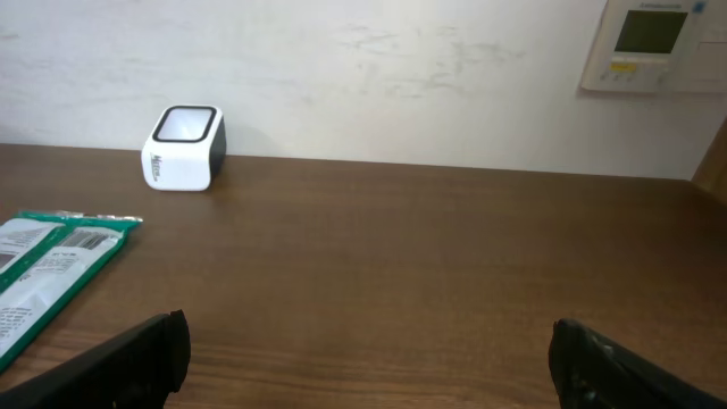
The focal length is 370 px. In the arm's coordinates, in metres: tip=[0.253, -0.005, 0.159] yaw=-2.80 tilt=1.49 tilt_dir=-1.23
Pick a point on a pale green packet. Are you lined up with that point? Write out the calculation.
Pale green packet: at (59, 244)
Where the gripper would land, going straight down: below the picture
Gap right in the picture ≈ -0.301 m
Gap up in the picture ≈ 0.232 m
Picture right, in the arm's axes = (cos(yaw), sin(yaw)) = (cos(-2.80), sin(-2.80)) = (-0.942, -0.335)
Picture up, in the arm's axes = (-sin(yaw), cos(yaw)) = (0.335, -0.942)
Move = gap right × picture right + gap up × picture up = -0.301 × (-0.942, -0.335) + 0.232 × (0.335, -0.942) = (0.361, -0.118) m
Target = tip + move = (0.253, -0.005) + (0.361, -0.118) = (0.614, -0.123) m
Distance to move = √(0.361² + (-0.118)²) = 0.380 m
Lined up (within 0.02 m)? 0.380 ≥ 0.02, so no
